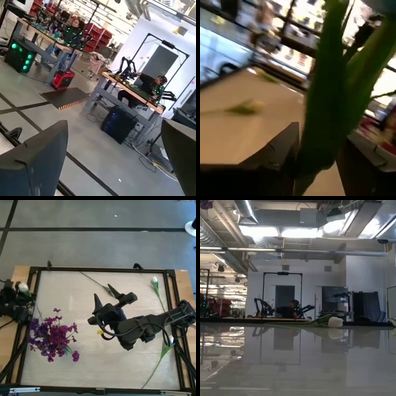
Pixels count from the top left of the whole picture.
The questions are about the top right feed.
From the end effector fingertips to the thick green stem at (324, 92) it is 4 cm.
